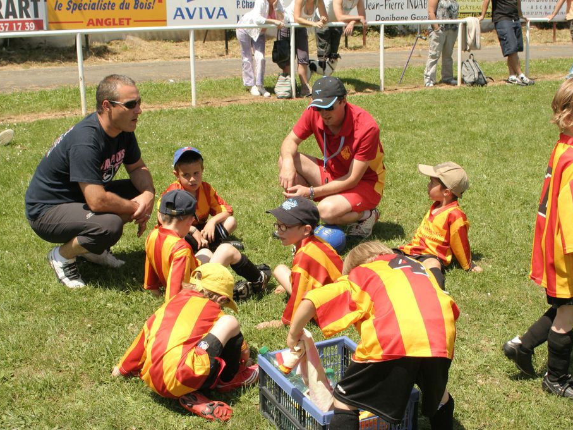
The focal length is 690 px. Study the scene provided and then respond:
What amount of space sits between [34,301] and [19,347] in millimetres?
712

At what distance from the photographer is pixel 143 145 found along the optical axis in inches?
364

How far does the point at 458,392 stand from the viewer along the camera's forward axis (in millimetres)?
4127

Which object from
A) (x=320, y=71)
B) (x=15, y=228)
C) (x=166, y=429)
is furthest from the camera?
(x=320, y=71)

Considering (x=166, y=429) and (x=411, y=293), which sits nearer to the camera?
(x=411, y=293)

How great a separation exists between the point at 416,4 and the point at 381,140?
1316 cm

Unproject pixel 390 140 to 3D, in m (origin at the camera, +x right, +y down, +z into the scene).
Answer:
(1.44, -1.04, 9.59)

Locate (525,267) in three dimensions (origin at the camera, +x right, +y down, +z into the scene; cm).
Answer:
(203, 45, 585)

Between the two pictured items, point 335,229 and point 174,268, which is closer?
point 174,268

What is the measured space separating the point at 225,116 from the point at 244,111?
393 millimetres

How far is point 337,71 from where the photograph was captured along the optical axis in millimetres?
15021

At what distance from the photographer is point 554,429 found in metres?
3.79

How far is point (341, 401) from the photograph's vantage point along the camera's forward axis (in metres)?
3.27

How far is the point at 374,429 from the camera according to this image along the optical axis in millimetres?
3490

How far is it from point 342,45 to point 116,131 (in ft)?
59.7

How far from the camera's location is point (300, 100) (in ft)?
39.0

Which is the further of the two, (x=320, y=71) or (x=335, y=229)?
(x=320, y=71)

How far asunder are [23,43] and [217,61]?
583 cm

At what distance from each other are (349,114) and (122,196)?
209 centimetres

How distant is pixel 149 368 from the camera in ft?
12.6

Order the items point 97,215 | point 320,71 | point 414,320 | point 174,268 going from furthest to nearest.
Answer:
point 320,71, point 97,215, point 174,268, point 414,320

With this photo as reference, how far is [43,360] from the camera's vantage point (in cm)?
446

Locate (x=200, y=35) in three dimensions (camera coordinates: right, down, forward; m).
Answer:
(-2.85, -5.94, 23.03)
